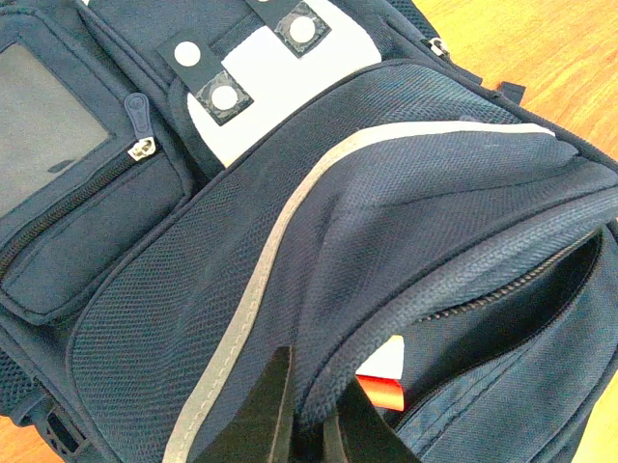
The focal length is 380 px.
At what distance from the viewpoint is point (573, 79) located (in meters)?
0.403

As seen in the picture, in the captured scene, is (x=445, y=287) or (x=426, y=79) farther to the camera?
(x=426, y=79)

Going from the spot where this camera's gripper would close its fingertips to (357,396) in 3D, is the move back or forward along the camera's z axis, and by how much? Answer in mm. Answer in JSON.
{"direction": "back", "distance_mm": 28}

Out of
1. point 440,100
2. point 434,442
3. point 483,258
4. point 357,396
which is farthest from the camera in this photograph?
point 434,442

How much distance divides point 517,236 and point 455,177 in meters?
0.036

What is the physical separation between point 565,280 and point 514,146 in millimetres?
108

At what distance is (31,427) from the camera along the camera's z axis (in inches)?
10.13

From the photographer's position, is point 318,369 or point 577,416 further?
point 577,416

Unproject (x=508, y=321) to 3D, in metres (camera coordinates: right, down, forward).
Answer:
(0.110, 0.048, 0.203)

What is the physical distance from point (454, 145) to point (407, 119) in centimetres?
2.2

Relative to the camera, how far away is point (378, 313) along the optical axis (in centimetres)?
8.2

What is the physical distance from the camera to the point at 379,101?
5.93 inches

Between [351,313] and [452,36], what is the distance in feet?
1.374

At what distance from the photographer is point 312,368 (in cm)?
7.7

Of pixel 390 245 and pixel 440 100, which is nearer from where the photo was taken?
pixel 390 245

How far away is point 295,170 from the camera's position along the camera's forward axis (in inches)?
5.79

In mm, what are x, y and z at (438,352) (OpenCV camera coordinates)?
(69, 62, 196)

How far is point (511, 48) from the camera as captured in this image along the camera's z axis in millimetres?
407

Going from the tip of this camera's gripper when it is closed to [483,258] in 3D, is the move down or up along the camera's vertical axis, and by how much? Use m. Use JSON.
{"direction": "up", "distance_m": 0.028}

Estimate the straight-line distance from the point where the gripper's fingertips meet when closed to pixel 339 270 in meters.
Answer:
0.027

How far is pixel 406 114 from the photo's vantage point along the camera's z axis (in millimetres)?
143

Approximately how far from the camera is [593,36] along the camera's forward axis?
0.424m

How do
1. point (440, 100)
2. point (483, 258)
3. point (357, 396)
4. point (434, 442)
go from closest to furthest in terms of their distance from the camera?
point (357, 396) → point (483, 258) → point (440, 100) → point (434, 442)

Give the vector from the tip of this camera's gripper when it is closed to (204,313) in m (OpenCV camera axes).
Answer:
(-0.038, -0.005, 0.043)

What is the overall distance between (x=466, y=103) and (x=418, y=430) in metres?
0.152

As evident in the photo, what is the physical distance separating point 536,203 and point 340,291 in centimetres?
5.8

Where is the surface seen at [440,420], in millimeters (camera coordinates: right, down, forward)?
(67, 92, 185)
